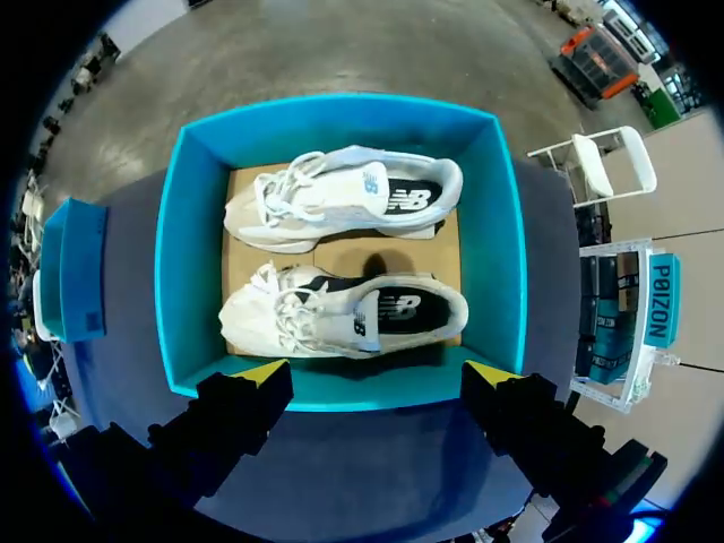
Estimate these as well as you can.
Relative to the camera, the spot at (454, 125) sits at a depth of 230 mm.
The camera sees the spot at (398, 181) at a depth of 285 mm.
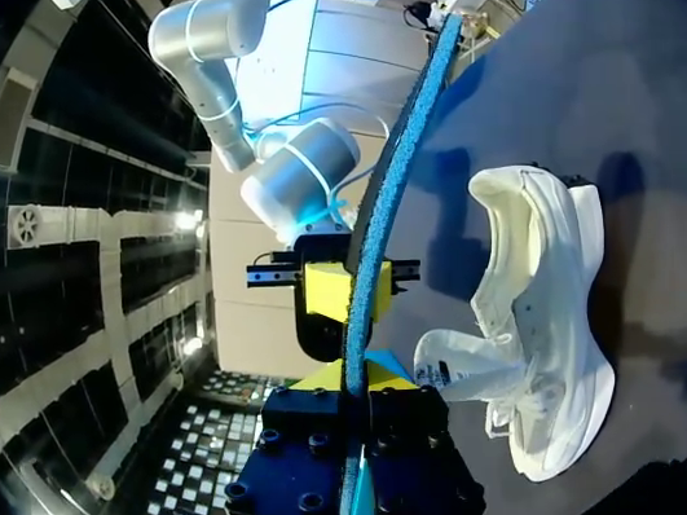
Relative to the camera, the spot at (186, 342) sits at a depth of 6292 mm.
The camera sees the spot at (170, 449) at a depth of 4167 mm.
